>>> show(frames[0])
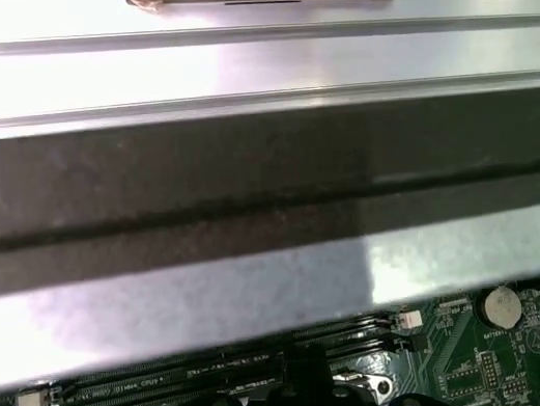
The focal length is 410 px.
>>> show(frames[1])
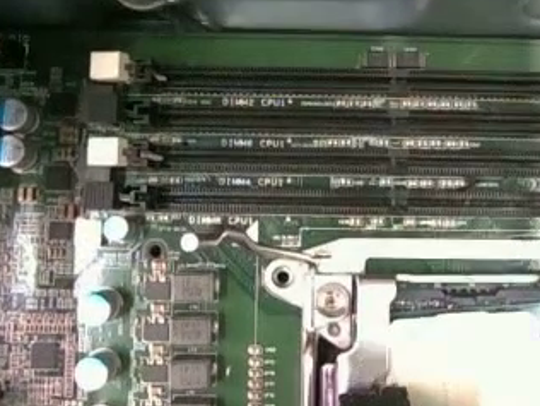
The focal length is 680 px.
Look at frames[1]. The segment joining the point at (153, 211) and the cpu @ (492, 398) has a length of 94mm.
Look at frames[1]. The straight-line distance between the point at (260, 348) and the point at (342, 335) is 21mm.
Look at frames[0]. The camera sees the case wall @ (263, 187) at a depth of 34mm.
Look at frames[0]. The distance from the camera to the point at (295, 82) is 227mm.
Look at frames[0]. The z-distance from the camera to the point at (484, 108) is 39mm.
